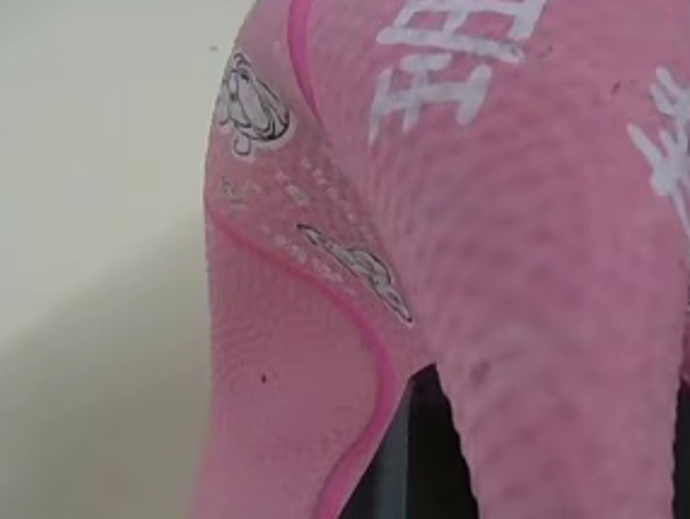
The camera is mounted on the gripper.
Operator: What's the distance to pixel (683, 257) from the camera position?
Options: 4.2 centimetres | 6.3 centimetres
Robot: 6.3 centimetres
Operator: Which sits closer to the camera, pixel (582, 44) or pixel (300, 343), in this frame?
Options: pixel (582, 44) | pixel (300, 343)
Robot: pixel (582, 44)
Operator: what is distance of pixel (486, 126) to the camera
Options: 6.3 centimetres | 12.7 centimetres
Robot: 6.3 centimetres
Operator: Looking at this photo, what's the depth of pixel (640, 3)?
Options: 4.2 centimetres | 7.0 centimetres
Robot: 7.0 centimetres
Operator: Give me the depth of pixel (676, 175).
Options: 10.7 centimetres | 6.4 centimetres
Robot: 6.4 centimetres
